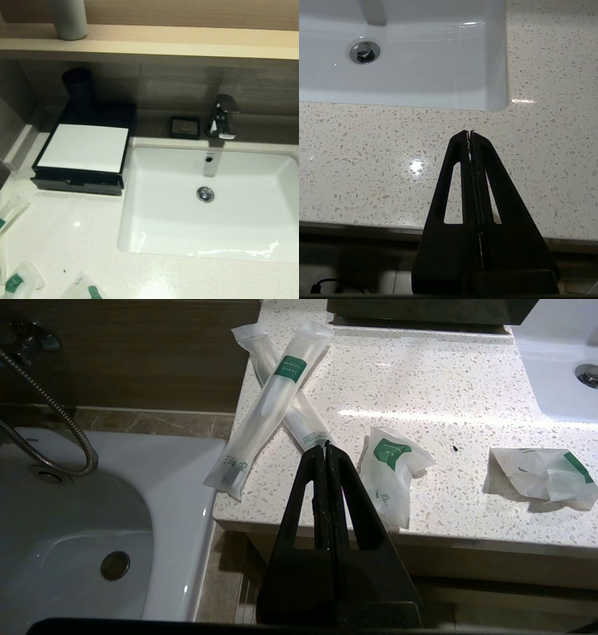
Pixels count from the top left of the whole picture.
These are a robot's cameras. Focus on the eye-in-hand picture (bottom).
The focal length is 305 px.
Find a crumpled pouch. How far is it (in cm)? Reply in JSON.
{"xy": [544, 474], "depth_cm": 23.7}
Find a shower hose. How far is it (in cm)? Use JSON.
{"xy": [56, 411], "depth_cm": 46.9}
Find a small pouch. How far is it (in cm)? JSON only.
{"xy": [390, 472], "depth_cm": 25.1}
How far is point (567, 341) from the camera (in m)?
0.53
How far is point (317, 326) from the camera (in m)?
0.37
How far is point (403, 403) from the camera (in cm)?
32.3
